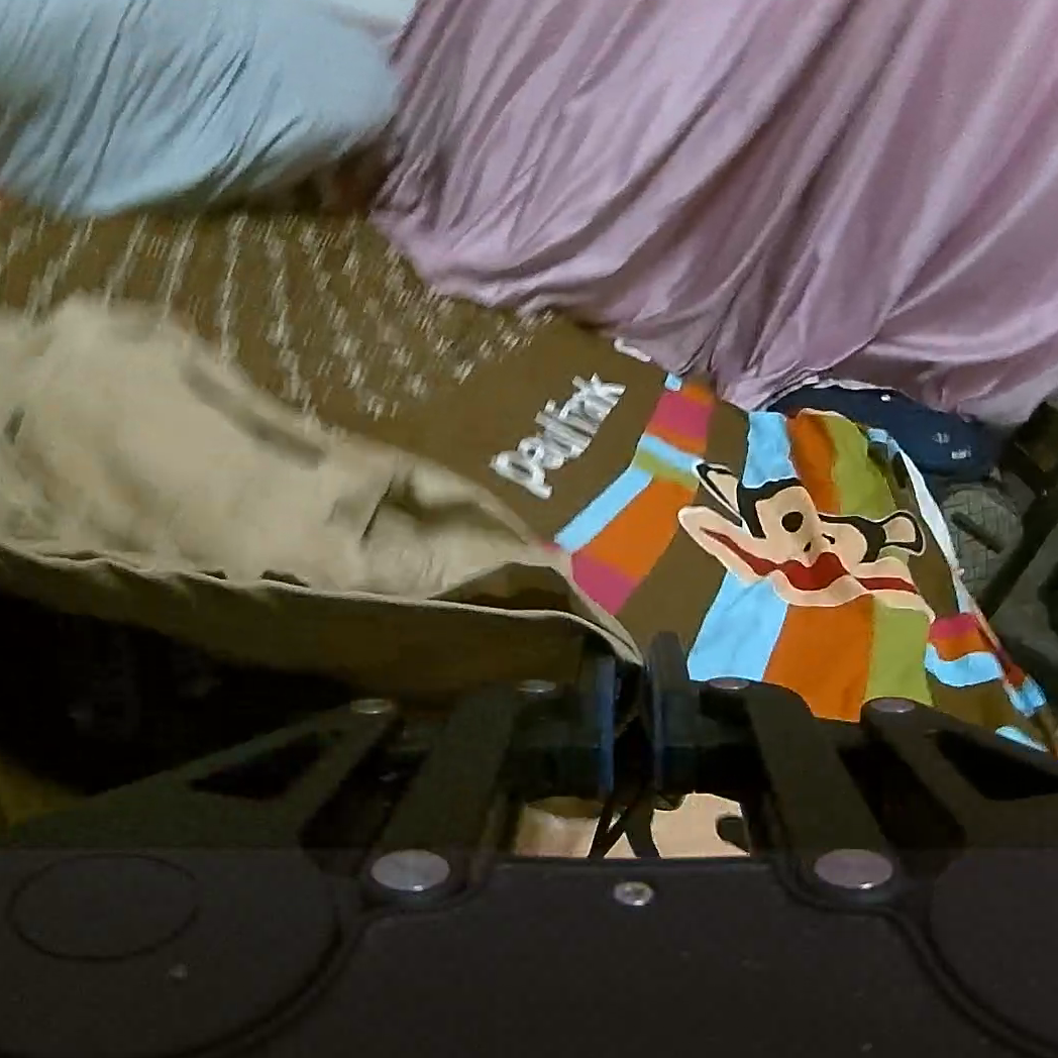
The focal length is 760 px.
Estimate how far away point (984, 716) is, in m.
0.627
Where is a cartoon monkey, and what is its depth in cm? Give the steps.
Location: (767, 533)
Opposite edges: (683, 508), (912, 576)
Span in the image = sqrt((912 - 683)**2 + (576 - 508)**2) = 239 px
True span ~ 27.9 cm
Distance from the camera = focal length * true span / span in the image = 760 * 27.9 / 239 = 88.7 cm
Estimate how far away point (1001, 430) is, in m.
1.481
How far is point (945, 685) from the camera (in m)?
0.667
